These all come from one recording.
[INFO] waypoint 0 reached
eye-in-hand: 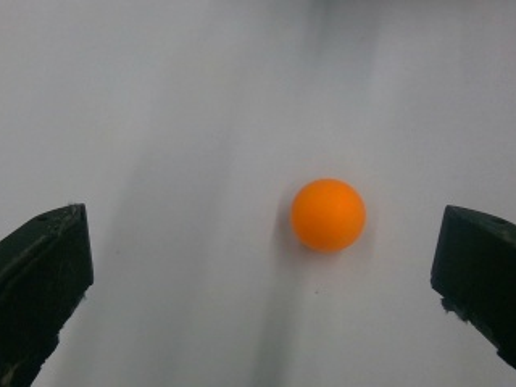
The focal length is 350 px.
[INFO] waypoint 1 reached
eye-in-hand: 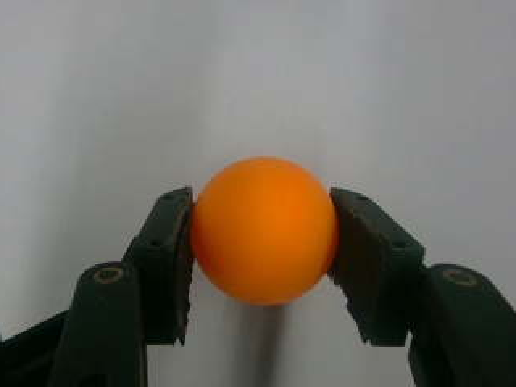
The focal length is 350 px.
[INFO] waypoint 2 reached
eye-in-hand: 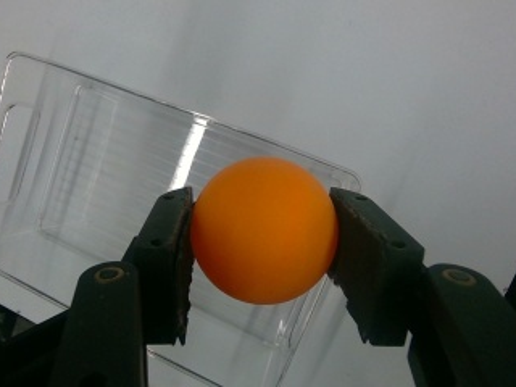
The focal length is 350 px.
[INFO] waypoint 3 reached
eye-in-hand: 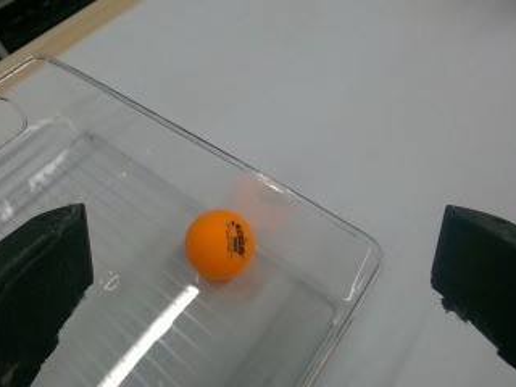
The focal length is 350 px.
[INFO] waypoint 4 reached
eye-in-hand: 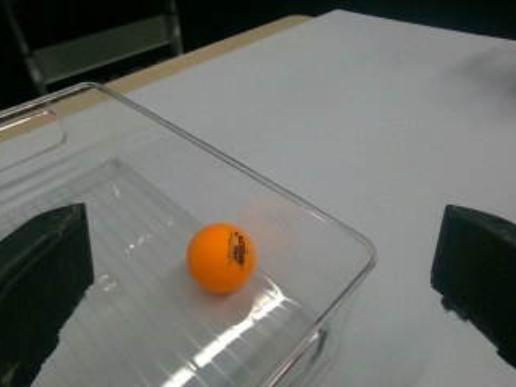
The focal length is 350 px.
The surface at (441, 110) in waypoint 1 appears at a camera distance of 155 millimetres.
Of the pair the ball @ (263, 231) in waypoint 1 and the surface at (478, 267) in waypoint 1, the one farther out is the surface at (478, 267) in waypoint 1.
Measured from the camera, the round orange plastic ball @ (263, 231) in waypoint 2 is 74 millimetres away.
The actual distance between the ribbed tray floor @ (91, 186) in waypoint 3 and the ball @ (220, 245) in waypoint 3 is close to 143 millimetres.
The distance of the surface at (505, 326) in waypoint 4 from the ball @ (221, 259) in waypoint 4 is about 137 millimetres.
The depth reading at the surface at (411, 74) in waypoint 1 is 157 millimetres.
